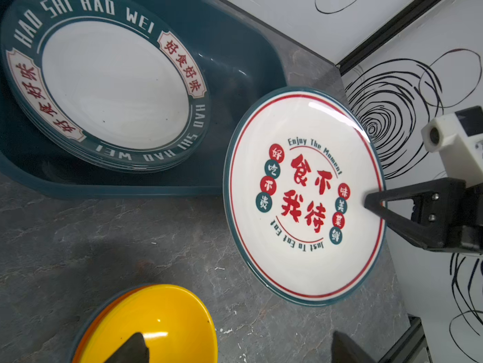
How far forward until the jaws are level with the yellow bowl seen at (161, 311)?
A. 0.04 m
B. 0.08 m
B. 0.08 m
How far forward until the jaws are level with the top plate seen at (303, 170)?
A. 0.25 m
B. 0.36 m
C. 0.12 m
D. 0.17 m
D. 0.17 m
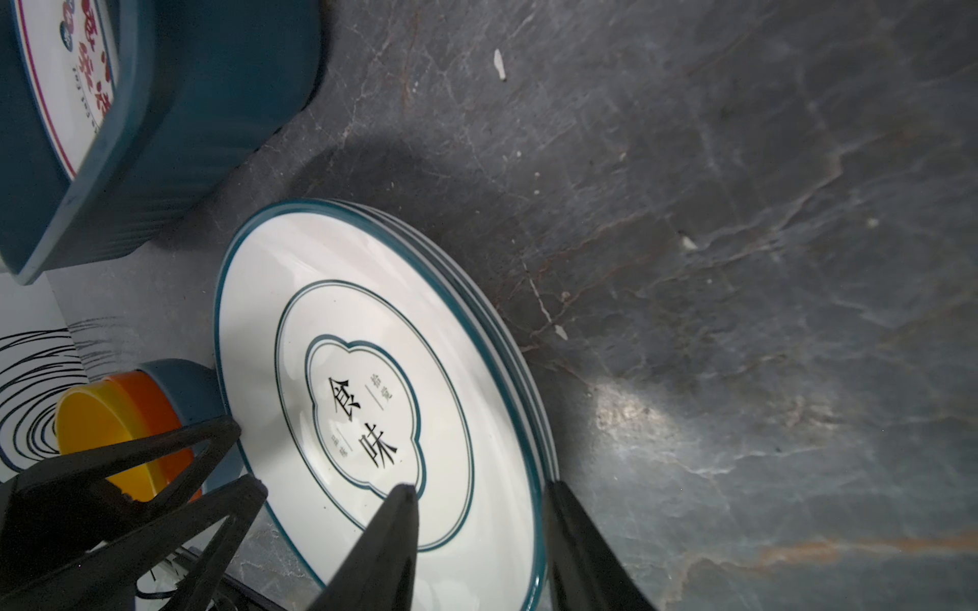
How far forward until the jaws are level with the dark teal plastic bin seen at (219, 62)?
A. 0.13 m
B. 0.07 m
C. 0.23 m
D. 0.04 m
B. 0.07 m
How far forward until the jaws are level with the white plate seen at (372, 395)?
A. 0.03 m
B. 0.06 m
B. 0.06 m
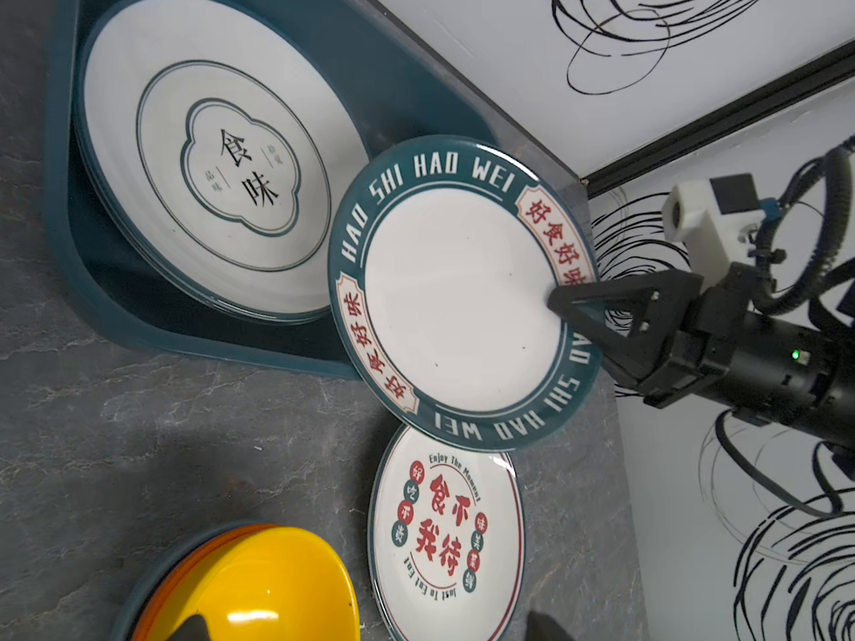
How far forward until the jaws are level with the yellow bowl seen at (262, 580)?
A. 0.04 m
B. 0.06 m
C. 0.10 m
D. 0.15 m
C. 0.10 m
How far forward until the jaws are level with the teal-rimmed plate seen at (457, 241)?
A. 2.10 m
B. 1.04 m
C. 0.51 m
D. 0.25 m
D. 0.25 m
